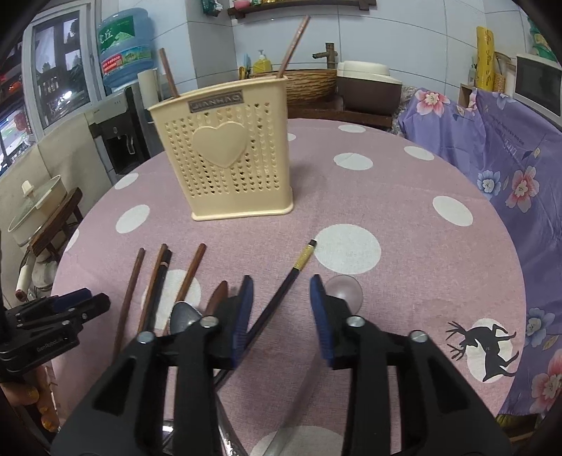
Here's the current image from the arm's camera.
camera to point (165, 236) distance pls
Looks like 25.1cm.
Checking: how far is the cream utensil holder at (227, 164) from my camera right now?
21.4cm or so.
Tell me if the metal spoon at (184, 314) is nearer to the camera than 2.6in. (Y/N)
N.
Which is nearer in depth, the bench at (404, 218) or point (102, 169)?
It's the bench at (404, 218).
